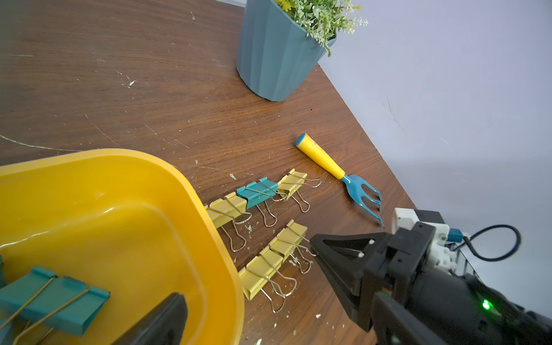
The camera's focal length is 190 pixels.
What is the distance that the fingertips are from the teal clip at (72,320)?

approx 143 millimetres

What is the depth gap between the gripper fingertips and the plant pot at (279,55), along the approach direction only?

That'd be 251 millimetres.

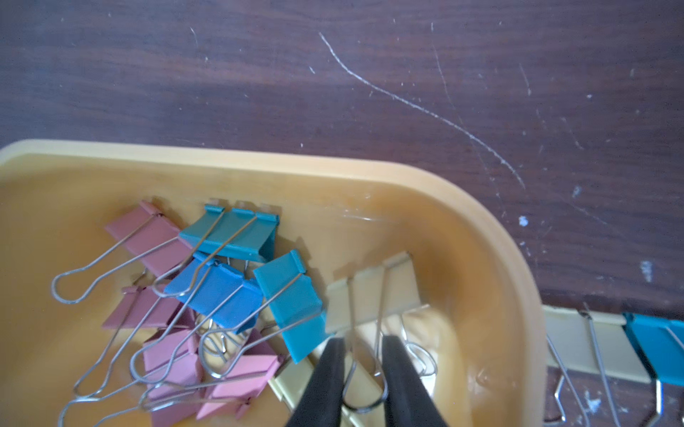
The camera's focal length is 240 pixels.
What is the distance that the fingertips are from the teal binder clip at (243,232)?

approx 92 millimetres

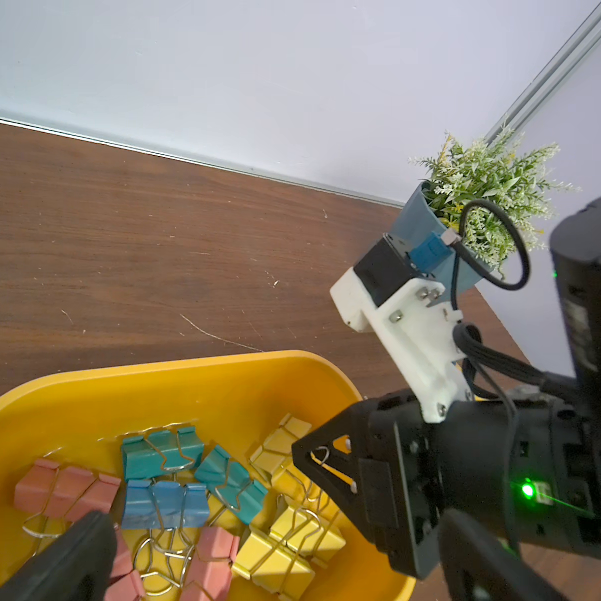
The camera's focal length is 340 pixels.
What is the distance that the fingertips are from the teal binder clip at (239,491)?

approx 157 millimetres

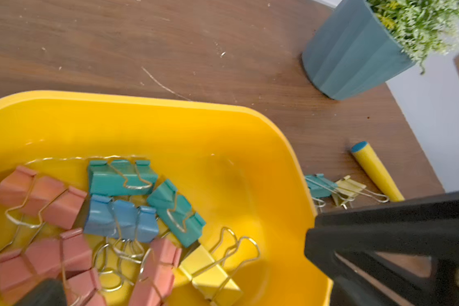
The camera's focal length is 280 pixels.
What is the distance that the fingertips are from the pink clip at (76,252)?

approx 124 millimetres

